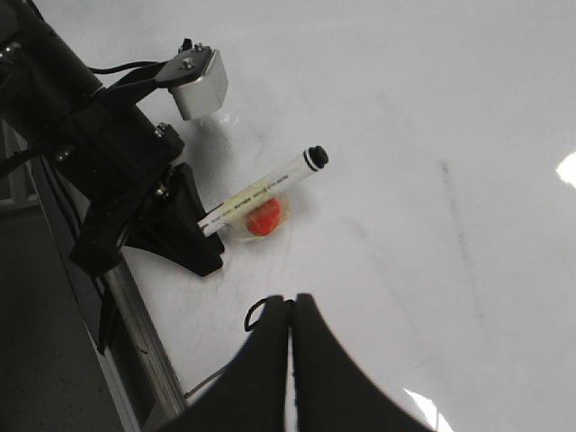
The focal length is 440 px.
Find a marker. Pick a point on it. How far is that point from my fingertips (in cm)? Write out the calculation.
Where the fingertips would meet: pixel (294, 326), depth ≈ 11.7 cm
Marker: pixel (312, 159), depth ≈ 28.7 cm
Forward = object depth - fingertip depth = 28.7 - 11.7 = 17.0 cm
Right of the fingertips ≈ 1.3 cm
Down from the fingertips ≈ -6.2 cm
Total distance = √(forward² + right² + down²) = √(17.0² + 1.3² + (-6.2)²) = 18.1 cm
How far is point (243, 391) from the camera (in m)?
0.070
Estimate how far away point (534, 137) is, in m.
0.292
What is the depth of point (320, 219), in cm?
32.7
